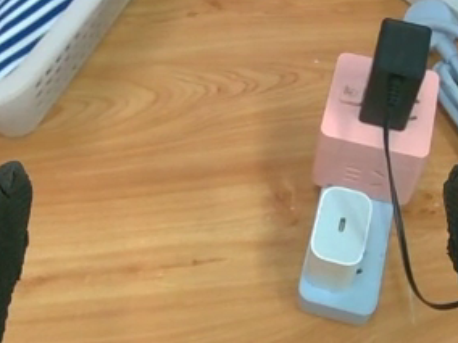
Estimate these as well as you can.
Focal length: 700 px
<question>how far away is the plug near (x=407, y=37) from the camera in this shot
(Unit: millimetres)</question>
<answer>349 mm</answer>
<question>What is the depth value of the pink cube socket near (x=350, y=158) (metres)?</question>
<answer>0.39 m</answer>
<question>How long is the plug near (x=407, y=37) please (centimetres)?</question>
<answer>5 cm</answer>
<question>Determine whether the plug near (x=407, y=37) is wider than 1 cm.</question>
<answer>yes</answer>
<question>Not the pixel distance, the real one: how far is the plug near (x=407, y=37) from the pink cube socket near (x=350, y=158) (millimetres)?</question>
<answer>78 mm</answer>
